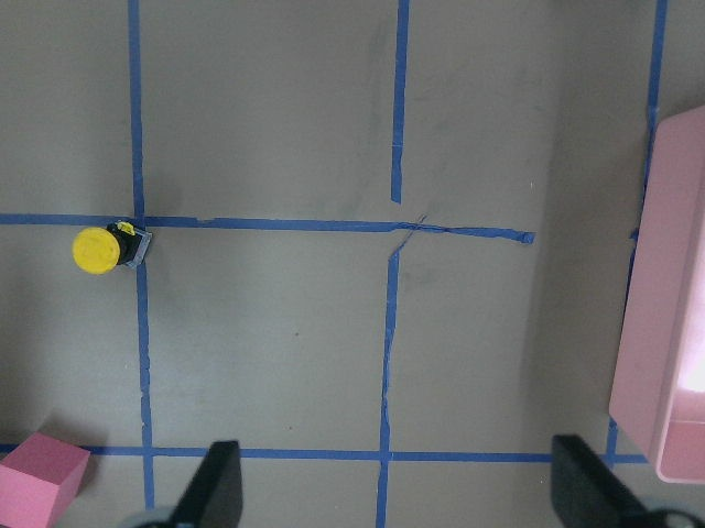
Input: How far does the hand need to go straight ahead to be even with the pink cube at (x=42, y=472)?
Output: Roughly 0.285 m
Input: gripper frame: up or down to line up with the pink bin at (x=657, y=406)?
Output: Down
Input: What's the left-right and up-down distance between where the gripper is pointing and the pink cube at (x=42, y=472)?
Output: Left: 0.299 m and down: 0.162 m
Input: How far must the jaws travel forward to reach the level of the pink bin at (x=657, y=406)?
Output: Roughly 0.266 m
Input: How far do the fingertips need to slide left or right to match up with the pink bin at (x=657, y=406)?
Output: Right: 0.242 m
